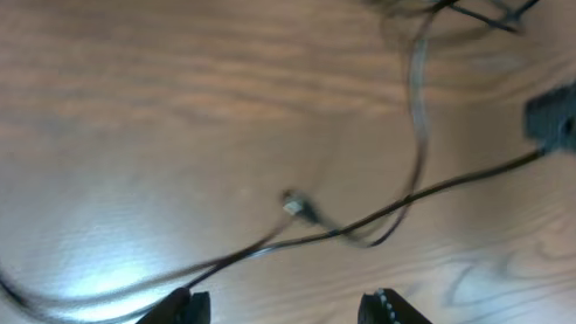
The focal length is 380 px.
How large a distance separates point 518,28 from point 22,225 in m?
0.500

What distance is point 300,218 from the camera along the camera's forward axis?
317 millimetres

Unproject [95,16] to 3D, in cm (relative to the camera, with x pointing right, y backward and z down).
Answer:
(-11.9, -23.4, -8.9)

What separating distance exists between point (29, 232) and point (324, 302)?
9.26 inches

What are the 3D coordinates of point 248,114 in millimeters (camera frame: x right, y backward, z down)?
(-30, -287, -36)

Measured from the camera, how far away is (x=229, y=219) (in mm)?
287

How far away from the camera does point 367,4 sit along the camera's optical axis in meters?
0.328

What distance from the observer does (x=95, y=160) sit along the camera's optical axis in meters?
0.241

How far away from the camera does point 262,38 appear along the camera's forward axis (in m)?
0.286

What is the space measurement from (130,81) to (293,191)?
5.78 inches

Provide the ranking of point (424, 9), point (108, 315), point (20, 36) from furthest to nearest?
1. point (424, 9)
2. point (108, 315)
3. point (20, 36)

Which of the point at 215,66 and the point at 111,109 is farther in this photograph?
the point at 215,66

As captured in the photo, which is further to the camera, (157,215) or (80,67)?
(157,215)

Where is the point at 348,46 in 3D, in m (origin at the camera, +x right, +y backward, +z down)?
(0.051, -0.323, -0.097)

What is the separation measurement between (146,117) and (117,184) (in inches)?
1.89

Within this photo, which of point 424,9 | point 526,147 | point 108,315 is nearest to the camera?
point 108,315

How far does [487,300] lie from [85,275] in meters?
0.439

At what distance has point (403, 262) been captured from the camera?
0.379 meters

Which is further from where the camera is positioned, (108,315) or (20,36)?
(108,315)

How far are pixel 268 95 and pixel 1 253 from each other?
0.660 feet

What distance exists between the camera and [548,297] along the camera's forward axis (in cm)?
51.9

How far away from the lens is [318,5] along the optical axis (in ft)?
1.004

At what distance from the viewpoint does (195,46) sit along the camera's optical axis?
264mm
